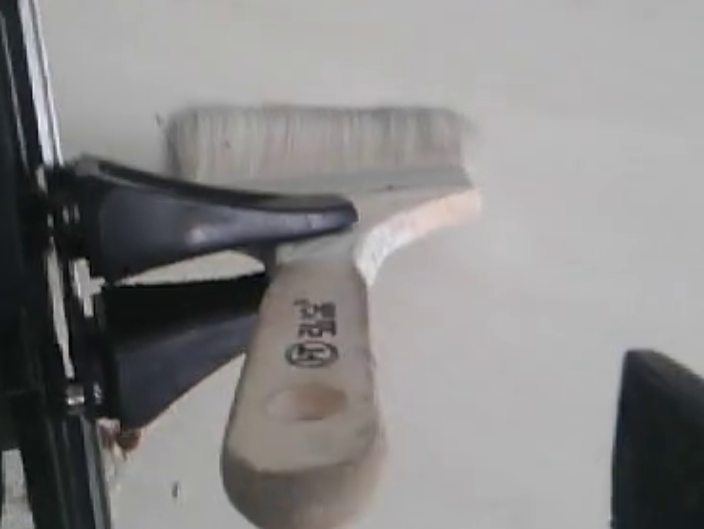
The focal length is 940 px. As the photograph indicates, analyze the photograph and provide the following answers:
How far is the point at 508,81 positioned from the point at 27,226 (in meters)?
0.221

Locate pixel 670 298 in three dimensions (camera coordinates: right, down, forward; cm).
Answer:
(11.1, 1.1, 34.2)

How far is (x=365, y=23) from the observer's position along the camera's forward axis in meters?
0.353

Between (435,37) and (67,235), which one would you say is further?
(435,37)

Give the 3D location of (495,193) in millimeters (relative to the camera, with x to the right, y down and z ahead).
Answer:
(52, -26, 345)

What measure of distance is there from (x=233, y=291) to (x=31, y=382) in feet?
0.159

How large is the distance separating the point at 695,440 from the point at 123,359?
12.3 cm

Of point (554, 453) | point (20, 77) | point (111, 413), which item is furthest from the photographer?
point (554, 453)

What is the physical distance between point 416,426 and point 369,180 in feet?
0.278

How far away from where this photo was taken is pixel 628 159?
0.350 m

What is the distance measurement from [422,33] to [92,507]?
0.736 feet

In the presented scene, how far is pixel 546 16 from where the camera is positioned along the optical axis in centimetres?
35.9

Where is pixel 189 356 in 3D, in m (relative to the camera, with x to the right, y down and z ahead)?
(-0.035, 0.020, 0.203)

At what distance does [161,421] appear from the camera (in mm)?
322

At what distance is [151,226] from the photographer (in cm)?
18.9

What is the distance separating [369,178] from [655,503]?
224mm

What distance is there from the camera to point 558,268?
34.1 centimetres

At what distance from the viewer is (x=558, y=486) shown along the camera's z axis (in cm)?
32.7

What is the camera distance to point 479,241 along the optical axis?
0.341 meters

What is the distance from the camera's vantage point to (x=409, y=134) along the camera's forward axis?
0.347 m

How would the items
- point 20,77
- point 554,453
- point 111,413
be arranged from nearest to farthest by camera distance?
point 20,77 → point 111,413 → point 554,453

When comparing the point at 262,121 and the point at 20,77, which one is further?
the point at 262,121

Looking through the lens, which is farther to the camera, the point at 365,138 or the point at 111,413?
the point at 365,138
